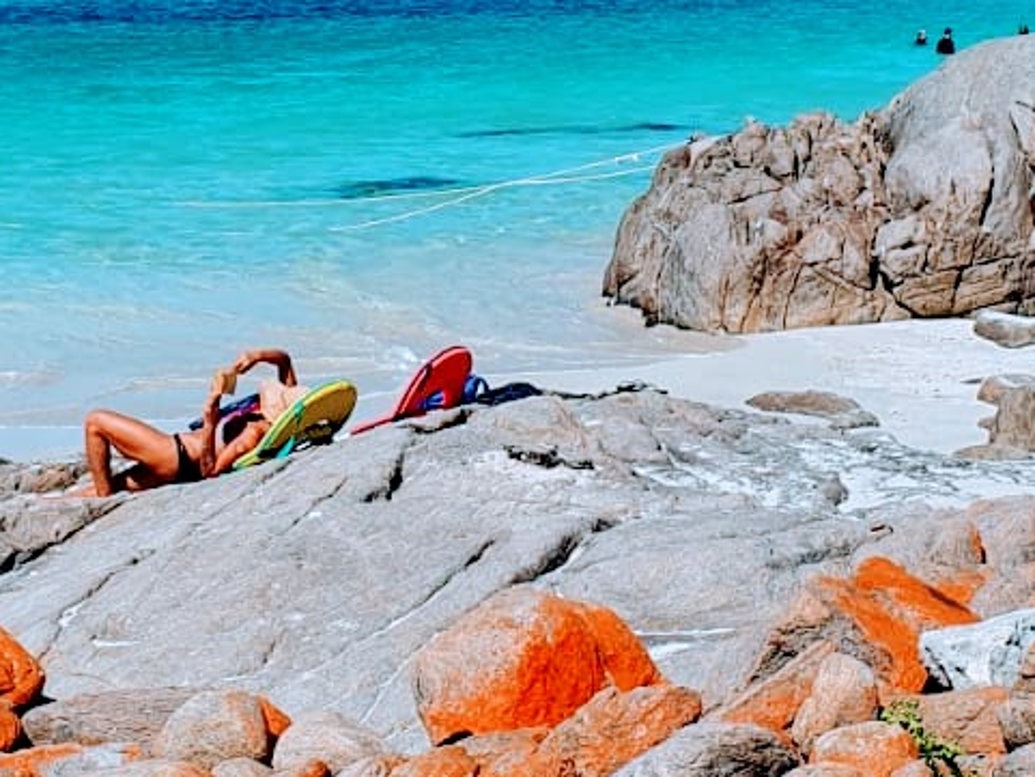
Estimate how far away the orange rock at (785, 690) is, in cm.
618.6
